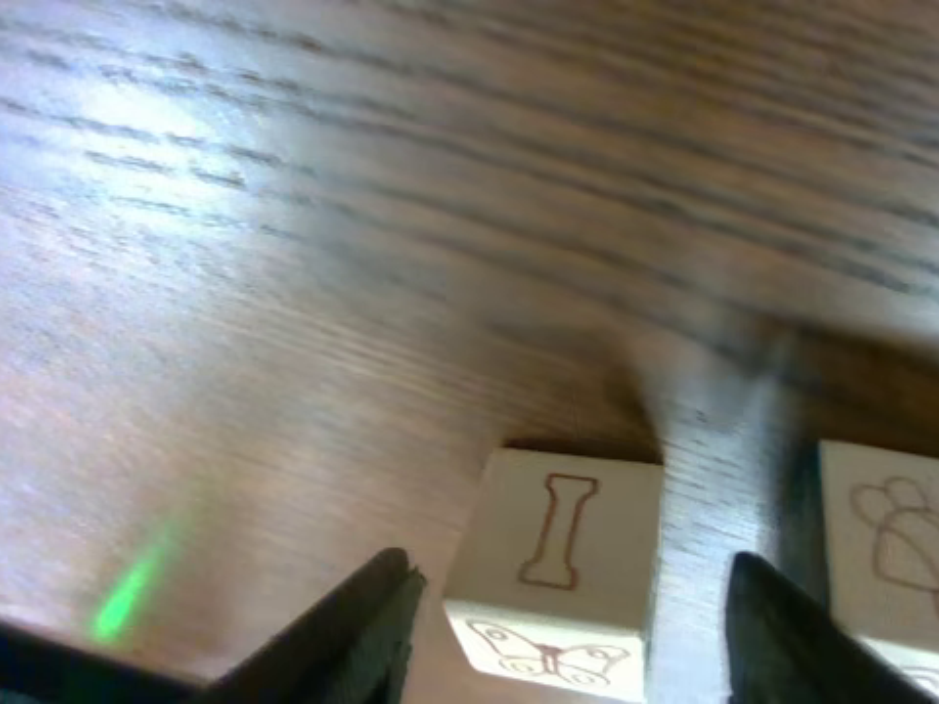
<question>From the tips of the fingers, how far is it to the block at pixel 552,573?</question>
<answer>roughly 0.1 inches</answer>
